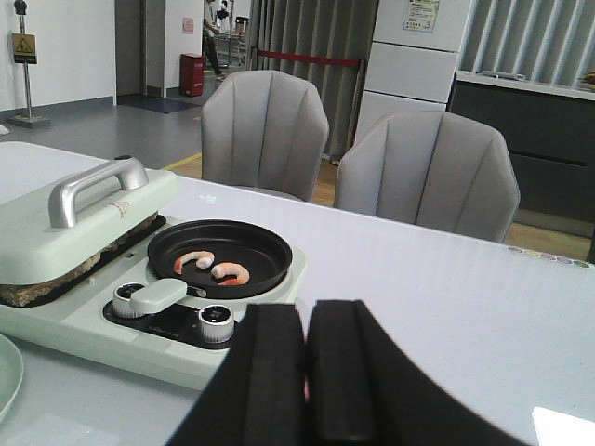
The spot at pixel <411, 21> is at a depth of 118.3 inches.
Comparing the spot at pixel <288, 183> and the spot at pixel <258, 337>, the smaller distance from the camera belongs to the spot at pixel <258, 337>.
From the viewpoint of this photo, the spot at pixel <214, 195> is 35.6 inches away.
